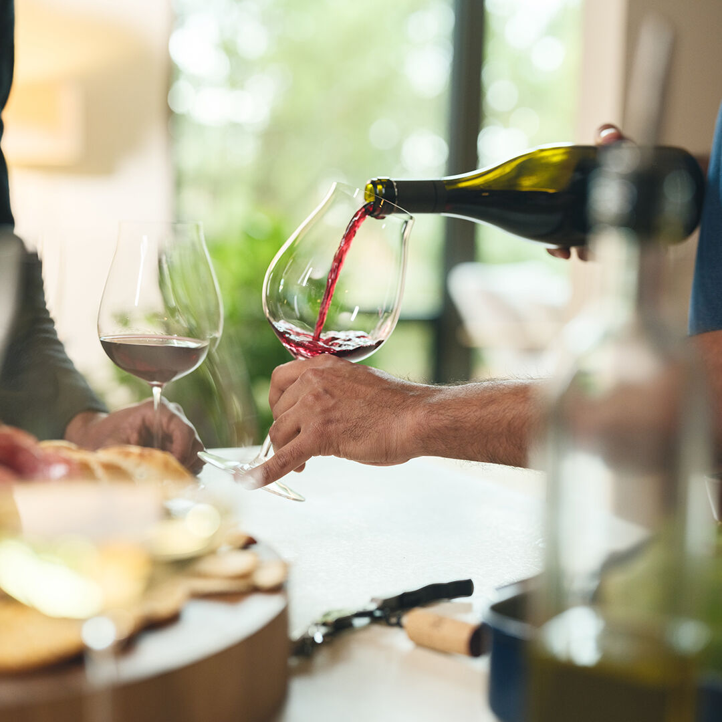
The depth offset of the dark green wine bottle at (541, 193) relative to the wine cork at (442, 632) is 52.7 cm.
The point at (432, 447) appears at a camera distance of 100.7 cm.
Between the point at (4, 617) and the point at (456, 418), the one more in the foreground is the point at (4, 617).
Measured in 3D, the distance from the wine cork at (442, 632) to the dark green wine bottle at (541, 193) is 62.7 cm.
Measured from the camera, the point at (109, 502) is 58.5 cm away.
